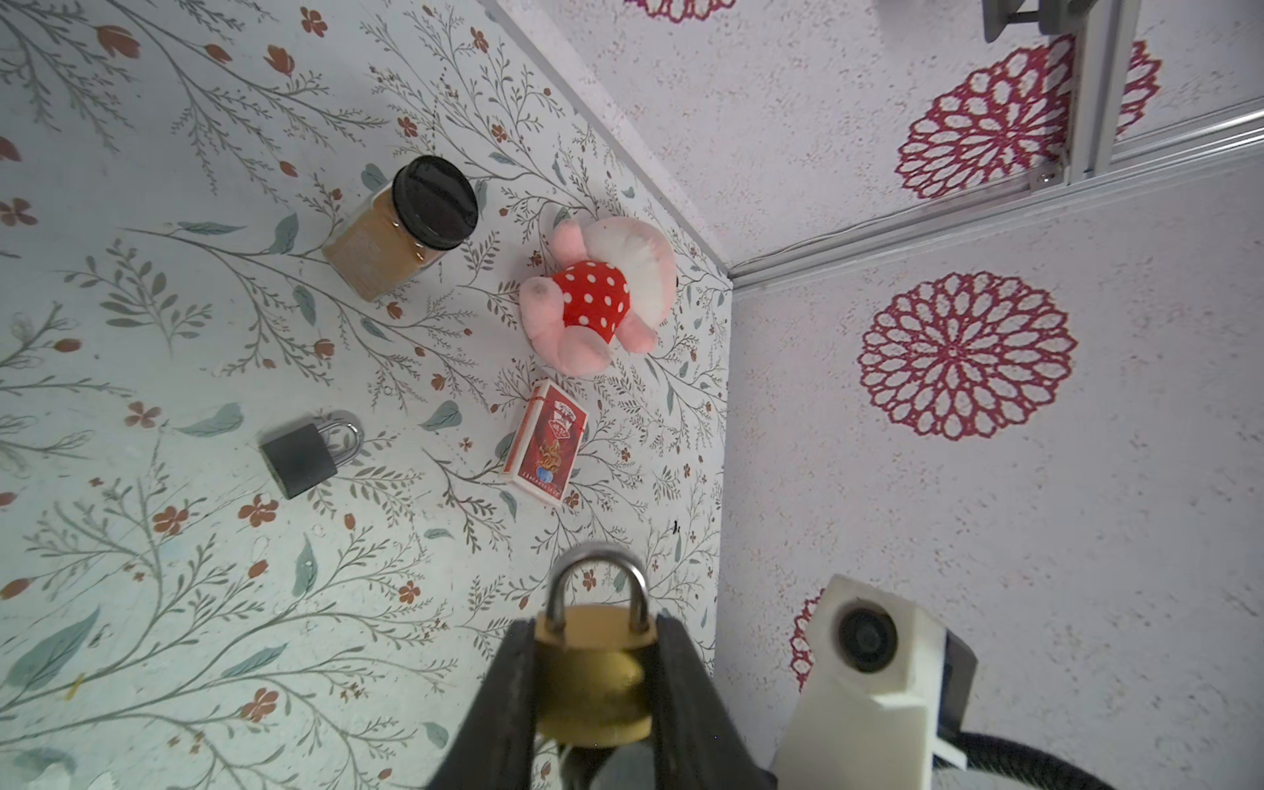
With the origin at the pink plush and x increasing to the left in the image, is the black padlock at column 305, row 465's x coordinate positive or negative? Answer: positive
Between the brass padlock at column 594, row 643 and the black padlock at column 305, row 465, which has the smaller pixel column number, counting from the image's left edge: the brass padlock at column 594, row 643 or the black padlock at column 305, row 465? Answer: the black padlock
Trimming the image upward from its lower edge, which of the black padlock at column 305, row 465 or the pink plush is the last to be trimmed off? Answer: the pink plush
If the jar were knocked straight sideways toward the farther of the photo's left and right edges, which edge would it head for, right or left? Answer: right
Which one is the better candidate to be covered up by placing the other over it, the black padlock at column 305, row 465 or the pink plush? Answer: the black padlock
